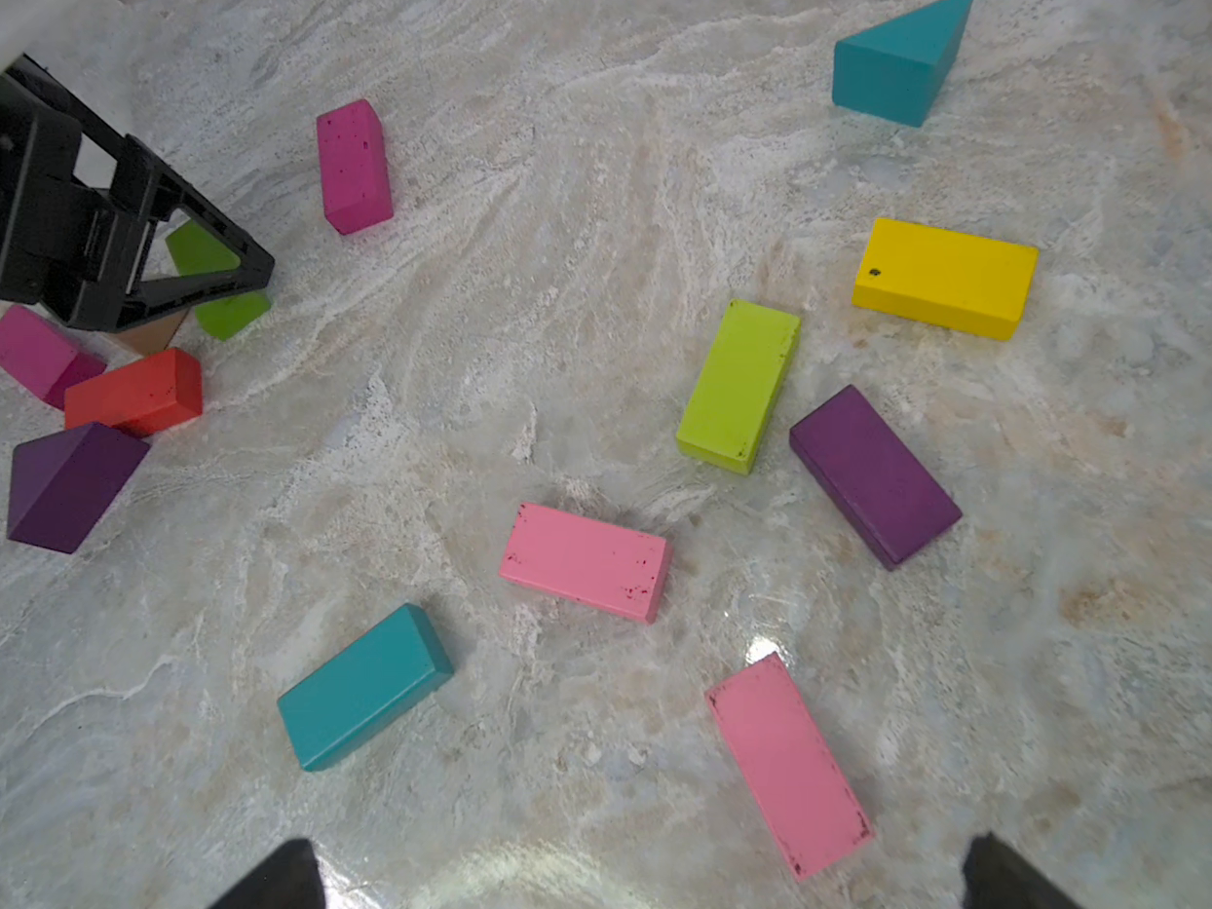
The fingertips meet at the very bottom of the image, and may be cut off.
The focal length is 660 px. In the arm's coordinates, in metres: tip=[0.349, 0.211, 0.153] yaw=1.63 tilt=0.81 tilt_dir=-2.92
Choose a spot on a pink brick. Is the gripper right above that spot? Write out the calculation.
Pink brick: pixel (789, 765)
Where the gripper would land: (722, 800)
Offset right in the image ~ 0.023 m
Offset up in the image ~ 0.011 m
Image right, in the arm's axes = (cos(yaw), sin(yaw)) = (cos(1.63), sin(1.63)) = (-0.059, 0.998)
Image up, in the arm's axes = (-sin(yaw), cos(yaw)) = (-0.998, -0.059)
Move = offset right * image right + offset up * image up = 0.023 * (-0.059, 0.998) + 0.011 * (-0.998, -0.059) = (-0.012, 0.022) m
New position = tip + move = (0.349, 0.211) + (-0.012, 0.022) = (0.337, 0.233) m
Length of the move = sqrt((-0.012)**2 + 0.022**2) = 0.025 m
Lined up (within 0.02 m)? 0.025 >= 0.02, so no
